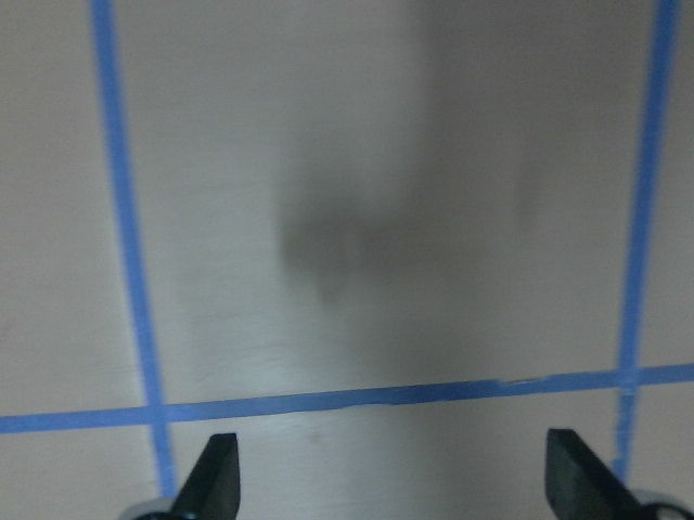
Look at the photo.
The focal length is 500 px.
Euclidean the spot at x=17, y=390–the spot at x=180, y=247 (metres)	0.117
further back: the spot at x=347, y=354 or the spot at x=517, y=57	spot at x=347, y=354
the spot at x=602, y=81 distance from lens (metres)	0.216
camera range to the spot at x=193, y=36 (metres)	0.213
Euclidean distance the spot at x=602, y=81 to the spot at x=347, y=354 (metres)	0.169
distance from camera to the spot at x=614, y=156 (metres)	0.224
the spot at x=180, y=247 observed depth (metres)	0.236
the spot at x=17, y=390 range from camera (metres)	0.255
